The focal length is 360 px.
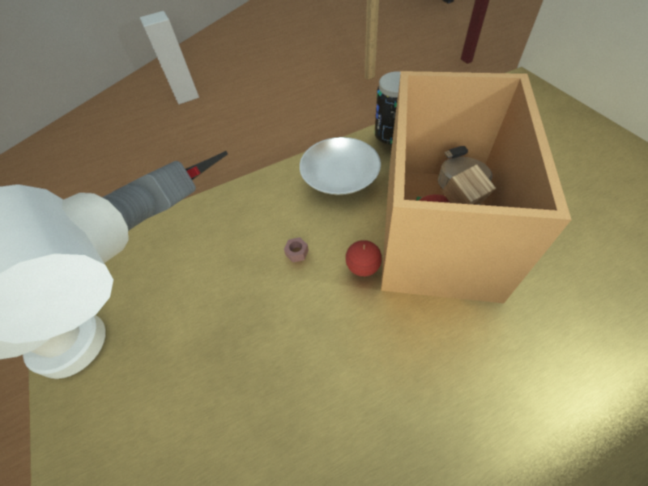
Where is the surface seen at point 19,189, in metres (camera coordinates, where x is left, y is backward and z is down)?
(0.237, -0.278, -0.041)

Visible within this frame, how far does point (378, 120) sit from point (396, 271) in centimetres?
39.1

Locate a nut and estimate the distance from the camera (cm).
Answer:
[298,254], 64.3 cm

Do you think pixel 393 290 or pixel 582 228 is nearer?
pixel 393 290

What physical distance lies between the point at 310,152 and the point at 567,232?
0.525m

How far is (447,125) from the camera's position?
659mm

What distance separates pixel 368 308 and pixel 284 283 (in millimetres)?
154

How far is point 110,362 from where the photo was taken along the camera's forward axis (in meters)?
0.572

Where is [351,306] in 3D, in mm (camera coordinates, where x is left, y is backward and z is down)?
(-46, -601, 107)

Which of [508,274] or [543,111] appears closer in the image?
[508,274]

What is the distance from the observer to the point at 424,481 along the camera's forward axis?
0.457 metres

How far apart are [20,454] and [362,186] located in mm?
1469

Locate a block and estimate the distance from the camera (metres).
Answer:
[469,187], 0.499 metres

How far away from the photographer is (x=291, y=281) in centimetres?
63.6

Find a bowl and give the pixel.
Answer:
(339, 165)

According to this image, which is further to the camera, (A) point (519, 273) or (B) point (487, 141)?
(B) point (487, 141)

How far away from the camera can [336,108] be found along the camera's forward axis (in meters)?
2.209

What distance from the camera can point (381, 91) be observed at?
0.741 metres

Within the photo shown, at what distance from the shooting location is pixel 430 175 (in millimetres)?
757

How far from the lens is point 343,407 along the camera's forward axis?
51.2 centimetres
